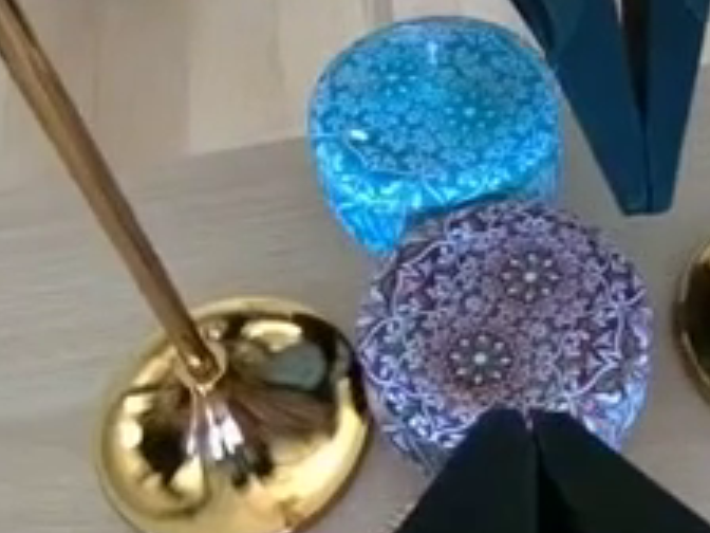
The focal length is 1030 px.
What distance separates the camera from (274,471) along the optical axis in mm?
235

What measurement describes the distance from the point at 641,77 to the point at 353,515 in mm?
115

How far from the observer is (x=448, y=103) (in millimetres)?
247

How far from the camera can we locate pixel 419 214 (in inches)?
9.33

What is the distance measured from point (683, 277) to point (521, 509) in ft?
0.609

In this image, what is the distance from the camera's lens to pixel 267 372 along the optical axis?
0.246m

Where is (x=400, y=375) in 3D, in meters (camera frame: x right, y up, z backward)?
(0.010, -0.022, -0.209)

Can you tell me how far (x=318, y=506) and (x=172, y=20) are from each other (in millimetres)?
385

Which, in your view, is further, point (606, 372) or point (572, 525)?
point (606, 372)

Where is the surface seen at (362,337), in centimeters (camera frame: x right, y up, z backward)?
(0.2, -1.5, -21.7)

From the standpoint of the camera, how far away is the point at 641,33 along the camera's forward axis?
0.665ft

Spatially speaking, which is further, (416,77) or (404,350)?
(416,77)

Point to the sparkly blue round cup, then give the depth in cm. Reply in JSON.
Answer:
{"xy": [429, 125], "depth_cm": 24.4}

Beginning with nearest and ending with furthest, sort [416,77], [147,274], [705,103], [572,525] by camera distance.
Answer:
1. [572,525]
2. [147,274]
3. [416,77]
4. [705,103]

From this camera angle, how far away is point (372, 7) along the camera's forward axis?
21.29 inches

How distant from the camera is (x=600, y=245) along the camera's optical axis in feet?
0.719

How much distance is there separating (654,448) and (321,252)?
0.329 feet

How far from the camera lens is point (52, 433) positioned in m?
0.259
